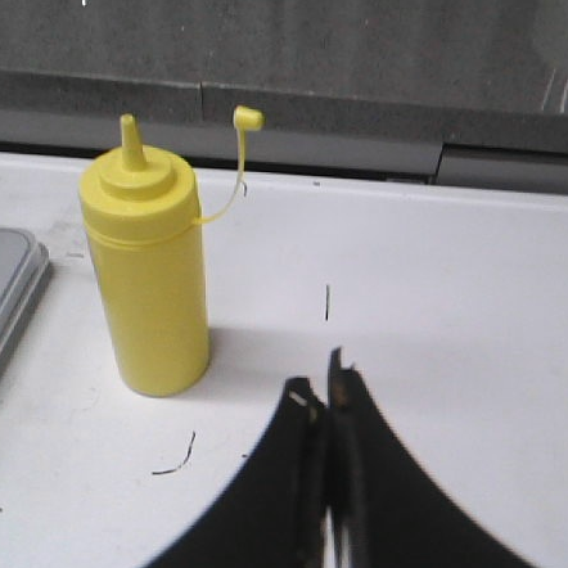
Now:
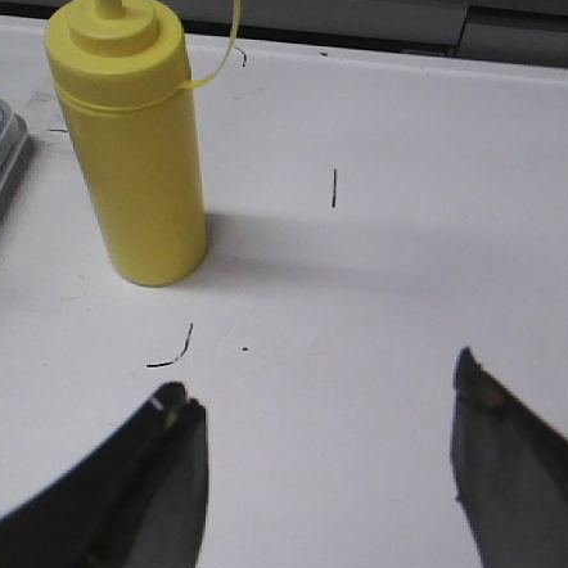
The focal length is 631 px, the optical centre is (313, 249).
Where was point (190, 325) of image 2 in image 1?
[193, 434]
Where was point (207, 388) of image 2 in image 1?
[205, 495]
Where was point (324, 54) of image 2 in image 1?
[317, 184]
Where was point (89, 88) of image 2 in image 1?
[114, 225]
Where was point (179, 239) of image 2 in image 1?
[184, 353]
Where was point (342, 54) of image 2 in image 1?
[333, 184]
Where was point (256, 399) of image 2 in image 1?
hidden
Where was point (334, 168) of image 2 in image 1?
[327, 284]
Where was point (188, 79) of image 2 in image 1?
[198, 216]
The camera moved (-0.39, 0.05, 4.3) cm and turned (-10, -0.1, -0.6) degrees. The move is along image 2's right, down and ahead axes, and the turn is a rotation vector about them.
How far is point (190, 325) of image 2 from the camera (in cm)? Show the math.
Match in image 1: (193, 434)
Lens distortion: small
With the camera's turn undone = (193, 434) rotated by (10, 0.1, 0.6) degrees = (197, 318)
Parallax in x = 197 - 190 = 7 px, too small to triangulate
Depth by eye ≈ 38.5 cm
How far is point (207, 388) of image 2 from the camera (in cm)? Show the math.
Match in image 1: (205, 495)
Lens distortion: small
With the camera's turn undone = (205, 495) rotated by (10, 0.1, 0.6) degrees = (210, 374)
Parallax in y = 374 - 388 = -14 px
Pixels from centre = 374 - 249 = 125 px
Depth = (focal length * move down - pixels from centre * move ahead) / parallax = (631 * 0.05 - 125 * 4.3) / (-14) = (31.55 - 537.5) / (-14) = -505.95 / (-14) = 36.1 cm
